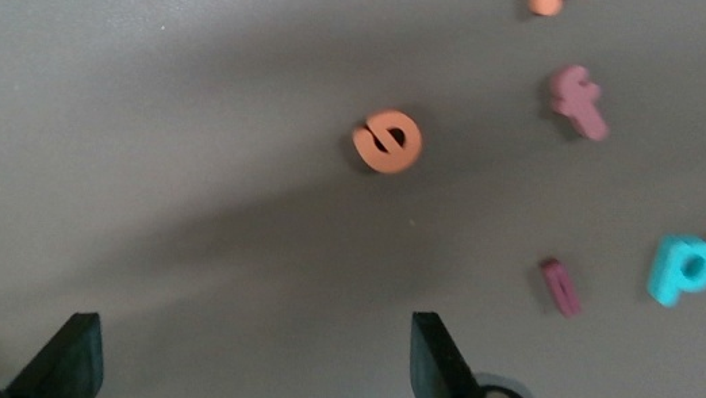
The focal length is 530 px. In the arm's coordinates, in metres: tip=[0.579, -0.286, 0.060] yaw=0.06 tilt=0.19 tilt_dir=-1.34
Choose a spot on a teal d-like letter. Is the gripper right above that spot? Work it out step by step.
Teal d-like letter: pixel (687, 261)
Spot straight below the gripper: (261, 227)
Error right in the image ≈ 0.194 m
Error up in the image ≈ -0.025 m
Image right, in the arm's axes = (cos(yaw), sin(yaw)) = (cos(0.06), sin(0.06)) = (0.998, 0.060)
Image up, in the arm's axes = (-sin(yaw), cos(yaw)) = (-0.060, 0.998)
Move = error right × image right + error up × image up = 0.194 × (0.998, 0.060) + (-0.025) × (-0.060, 0.998) = (0.195, -0.013) m
Target = tip + move = (0.579, -0.286) + (0.195, -0.013) = (0.774, -0.299) m
Distance to move = √(0.195² + (-0.013)²) = 0.195 m
Lined up (within 0.02 m)? 0.195 ≥ 0.02, so no
